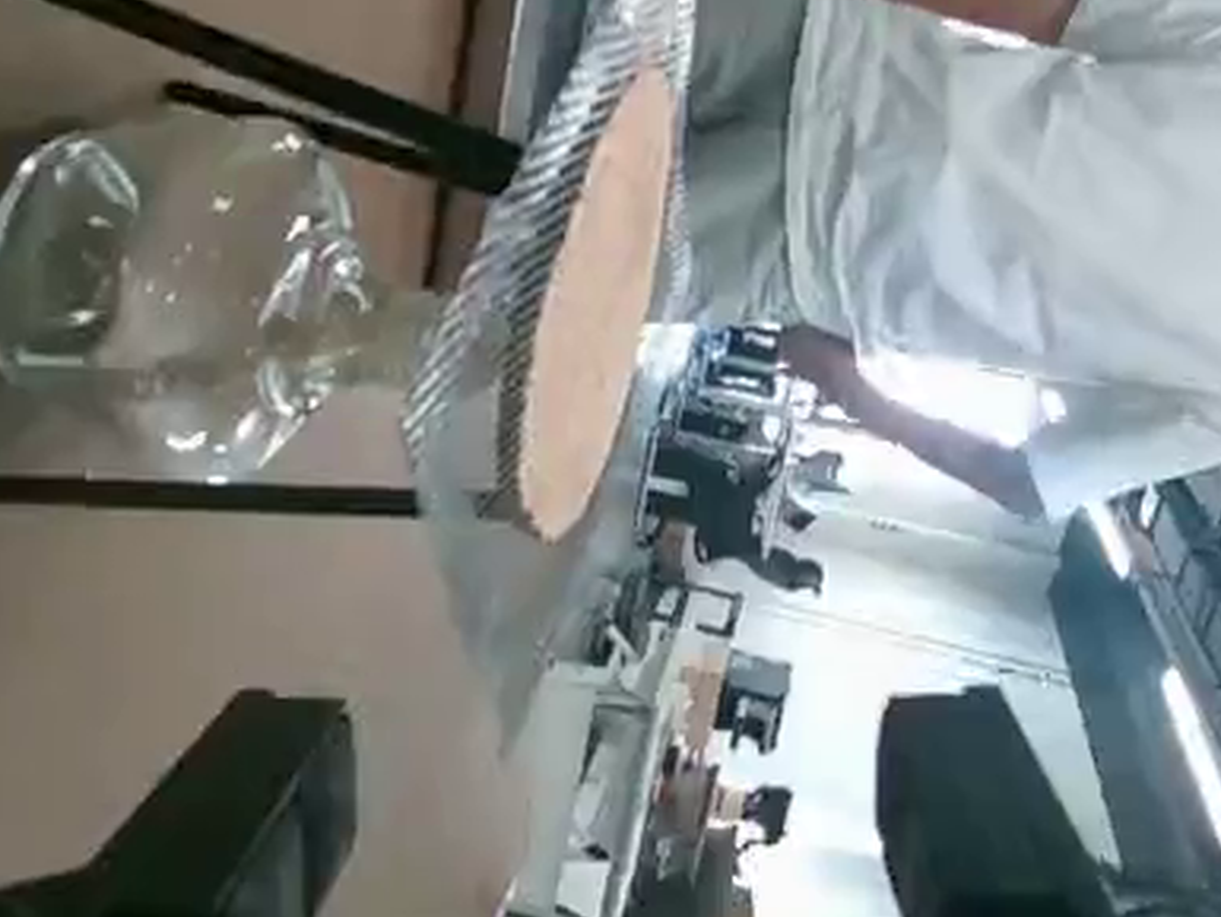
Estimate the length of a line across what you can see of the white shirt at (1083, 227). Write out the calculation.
Actual size ~ 45.3 cm
Endpoints: (1058, 49), (1122, 489)
Apparent size = sqrt((1122 - 1058)**2 + (489 - 49)**2) = 445 px
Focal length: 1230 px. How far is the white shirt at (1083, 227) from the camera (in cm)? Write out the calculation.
Depth = focal length * actual size / apparent size = 1230 * 45.3 / 445 = 125.2 cm
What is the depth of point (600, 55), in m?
0.173
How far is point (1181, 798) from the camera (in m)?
5.569
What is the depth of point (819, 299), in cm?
127.5
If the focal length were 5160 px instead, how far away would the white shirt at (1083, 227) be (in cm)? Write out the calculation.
Depth = focal length * actual size / apparent size = 5160 * 45.3 / 445 = 525.3 cm
